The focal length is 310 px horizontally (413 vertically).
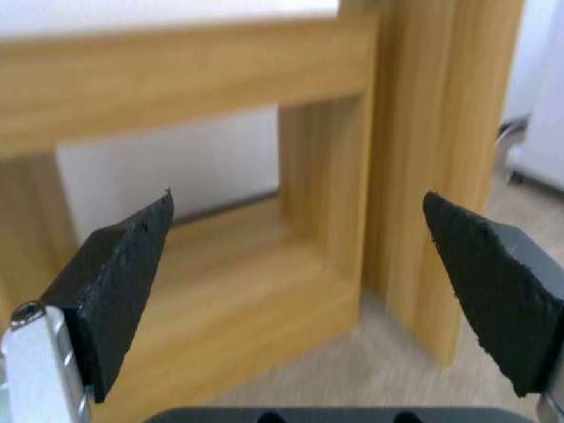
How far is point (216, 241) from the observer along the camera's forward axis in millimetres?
824

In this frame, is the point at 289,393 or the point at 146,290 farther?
the point at 289,393

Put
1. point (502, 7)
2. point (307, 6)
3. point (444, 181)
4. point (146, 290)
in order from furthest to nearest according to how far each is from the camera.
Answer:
point (307, 6)
point (444, 181)
point (502, 7)
point (146, 290)

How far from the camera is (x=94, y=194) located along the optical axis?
2.819 feet

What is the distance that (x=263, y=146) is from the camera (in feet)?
3.412

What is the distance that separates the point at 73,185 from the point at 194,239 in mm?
359

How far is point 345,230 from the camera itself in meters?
0.646

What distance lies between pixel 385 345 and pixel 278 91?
18.26 inches

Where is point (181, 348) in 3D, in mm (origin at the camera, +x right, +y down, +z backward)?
(-186, 190, -565)

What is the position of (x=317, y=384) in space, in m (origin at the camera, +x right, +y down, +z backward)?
(0.070, 0.255, -0.606)

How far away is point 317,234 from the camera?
767 mm

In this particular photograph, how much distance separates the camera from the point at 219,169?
99.7 centimetres

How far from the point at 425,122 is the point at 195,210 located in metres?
0.720

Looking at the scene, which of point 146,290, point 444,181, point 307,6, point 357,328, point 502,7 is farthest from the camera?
point 307,6

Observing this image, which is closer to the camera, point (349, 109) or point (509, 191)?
point (349, 109)

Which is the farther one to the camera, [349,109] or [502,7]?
[349,109]

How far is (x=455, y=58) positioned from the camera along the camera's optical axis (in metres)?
0.457

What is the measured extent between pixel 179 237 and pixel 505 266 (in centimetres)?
82.1

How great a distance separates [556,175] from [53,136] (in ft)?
4.519

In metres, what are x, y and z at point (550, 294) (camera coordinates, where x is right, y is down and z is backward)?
(0.065, 0.015, -0.076)

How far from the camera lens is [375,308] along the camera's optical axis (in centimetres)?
74.0

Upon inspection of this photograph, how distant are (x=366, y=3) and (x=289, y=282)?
461mm

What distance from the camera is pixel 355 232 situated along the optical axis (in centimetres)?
61.5
